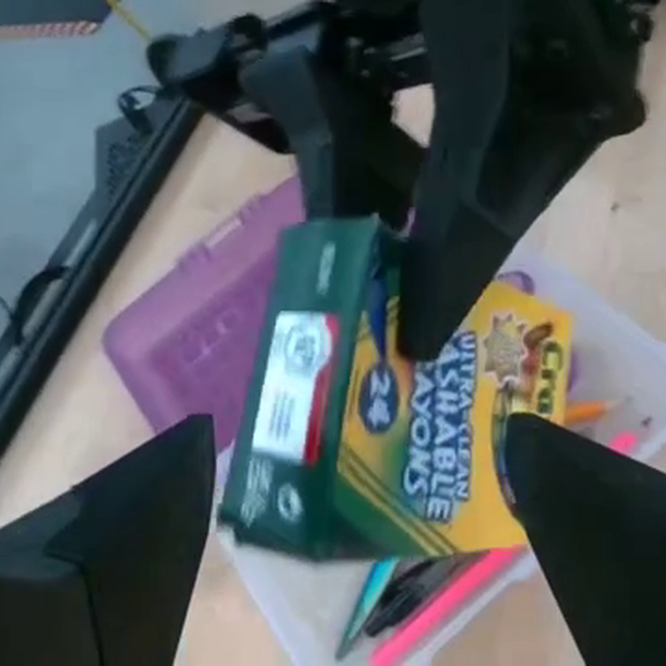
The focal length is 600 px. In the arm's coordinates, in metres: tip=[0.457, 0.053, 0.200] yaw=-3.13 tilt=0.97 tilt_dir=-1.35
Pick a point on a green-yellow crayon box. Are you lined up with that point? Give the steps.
Green-yellow crayon box: pixel (365, 478)
Where the gripper would land if it went straight down: (386, 482)
Gap right in the image ≈ -0.004 m
Gap up in the image ≈ 0.000 m
Image right, in the arm's axes = (cos(yaw), sin(yaw)) = (cos(-3.13), sin(-3.13)) = (-1.000, -0.012)
Image up, in the arm's axes = (-sin(yaw), cos(yaw)) = (0.012, -1.000)
Move = gap right * image right + gap up * image up = -0.004 * (-1.000, -0.012) + 0.000 * (0.012, -1.000) = (0.004, 0.000) m
Goal = tip + move = (0.457, 0.053) + (0.004, 0.000) = (0.461, 0.053) m
Length of the move = sqrt(0.004^2 + 0.000^2) = 0.004 m
Lined up (within 0.02 m)? 0.004 < 0.02, so yes
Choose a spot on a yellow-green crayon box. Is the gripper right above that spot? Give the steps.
Yellow-green crayon box: pixel (419, 489)
Where the gripper would land if it went straight down: (386, 482)
Gap right in the image ≈ 0.005 m
Gap up in the image ≈ 0.002 m
Image right, in the arm's axes = (cos(yaw), sin(yaw)) = (cos(-3.13), sin(-3.13)) = (-1.000, -0.012)
Image up, in the arm's axes = (-sin(yaw), cos(yaw)) = (0.012, -1.000)
Move = gap right * image right + gap up * image up = 0.005 * (-1.000, -0.012) + 0.002 * (0.012, -1.000) = (-0.005, -0.002) m
Goal = tip + move = (0.457, 0.053) + (-0.005, -0.002) = (0.452, 0.051) m
Length of the move = sqrt((-0.005)^2 + (-0.002)^2) = 0.005 m
Lined up (within 0.02 m)? 0.005 < 0.02, so yes
